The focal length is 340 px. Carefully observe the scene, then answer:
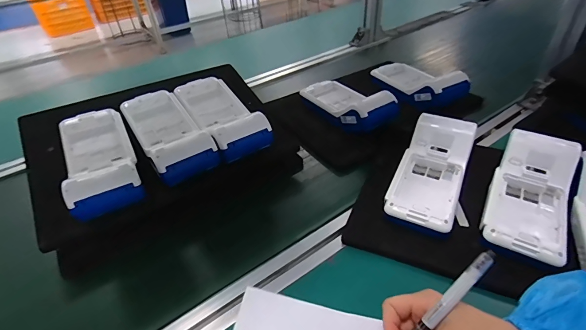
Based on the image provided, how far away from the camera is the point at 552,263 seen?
0.342m

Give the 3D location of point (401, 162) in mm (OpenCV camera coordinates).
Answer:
(155, -3, 480)

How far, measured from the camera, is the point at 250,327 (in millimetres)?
320

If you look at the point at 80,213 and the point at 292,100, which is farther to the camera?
the point at 292,100

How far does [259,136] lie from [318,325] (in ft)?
0.805

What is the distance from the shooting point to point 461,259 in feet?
1.245

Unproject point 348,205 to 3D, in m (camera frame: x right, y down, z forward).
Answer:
(0.075, 0.055, 0.452)

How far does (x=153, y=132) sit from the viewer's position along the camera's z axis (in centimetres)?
48.9

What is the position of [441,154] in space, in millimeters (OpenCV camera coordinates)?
(204, -14, 462)

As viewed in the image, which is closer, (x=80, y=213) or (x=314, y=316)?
(x=314, y=316)

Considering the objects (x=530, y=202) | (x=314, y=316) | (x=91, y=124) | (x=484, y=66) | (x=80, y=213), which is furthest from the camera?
(x=484, y=66)

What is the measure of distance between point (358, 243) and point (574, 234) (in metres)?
0.236

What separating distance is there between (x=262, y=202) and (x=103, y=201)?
204 millimetres

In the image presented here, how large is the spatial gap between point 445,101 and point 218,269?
465 millimetres

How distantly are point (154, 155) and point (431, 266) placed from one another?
34.8 cm

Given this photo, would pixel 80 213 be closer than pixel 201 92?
Yes

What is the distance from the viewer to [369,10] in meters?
0.861

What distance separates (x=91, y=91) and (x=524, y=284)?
2188mm

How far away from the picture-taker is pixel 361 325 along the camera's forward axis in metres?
0.327

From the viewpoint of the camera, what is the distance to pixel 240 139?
444mm

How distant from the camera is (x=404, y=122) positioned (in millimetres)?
552

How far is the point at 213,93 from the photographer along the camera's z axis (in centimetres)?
55.2

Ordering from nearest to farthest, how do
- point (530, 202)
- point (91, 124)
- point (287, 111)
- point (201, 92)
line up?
point (530, 202) → point (91, 124) → point (201, 92) → point (287, 111)
